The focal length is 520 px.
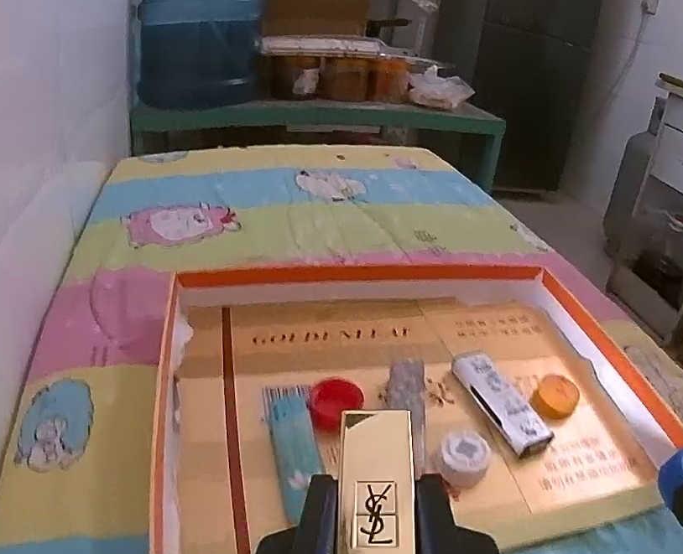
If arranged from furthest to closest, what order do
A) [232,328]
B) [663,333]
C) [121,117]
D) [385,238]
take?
1. [663,333]
2. [121,117]
3. [385,238]
4. [232,328]

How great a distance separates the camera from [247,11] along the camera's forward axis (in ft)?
3.089

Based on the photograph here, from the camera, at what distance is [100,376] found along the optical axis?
30.1cm

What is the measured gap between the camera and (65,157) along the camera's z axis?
1.527 feet

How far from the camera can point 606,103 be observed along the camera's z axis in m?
2.100

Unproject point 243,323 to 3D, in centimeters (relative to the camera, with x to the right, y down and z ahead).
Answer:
(-6.9, 3.2, 36.1)

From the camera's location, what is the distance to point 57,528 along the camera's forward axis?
0.203 metres

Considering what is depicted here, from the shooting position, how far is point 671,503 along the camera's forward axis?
0.137m

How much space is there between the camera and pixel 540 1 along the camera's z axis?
181.6 centimetres

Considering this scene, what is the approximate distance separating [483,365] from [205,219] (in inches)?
12.94

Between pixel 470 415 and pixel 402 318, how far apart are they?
0.351 feet

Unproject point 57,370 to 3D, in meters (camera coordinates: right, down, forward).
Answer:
(-0.191, 0.056, 0.304)

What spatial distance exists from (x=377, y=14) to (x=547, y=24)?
2.461 ft

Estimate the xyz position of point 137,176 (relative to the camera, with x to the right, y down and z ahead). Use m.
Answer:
(-0.270, -0.140, 0.640)

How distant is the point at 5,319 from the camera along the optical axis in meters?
0.291

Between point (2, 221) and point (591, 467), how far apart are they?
0.413 m

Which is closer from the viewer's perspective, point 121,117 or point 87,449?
point 87,449

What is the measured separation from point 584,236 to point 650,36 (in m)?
0.994

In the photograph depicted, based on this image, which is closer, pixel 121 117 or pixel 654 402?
pixel 654 402

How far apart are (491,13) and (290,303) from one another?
6.257ft

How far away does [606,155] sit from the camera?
2144 mm

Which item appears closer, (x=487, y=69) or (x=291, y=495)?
(x=291, y=495)

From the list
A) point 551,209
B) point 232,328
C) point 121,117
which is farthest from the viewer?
point 551,209
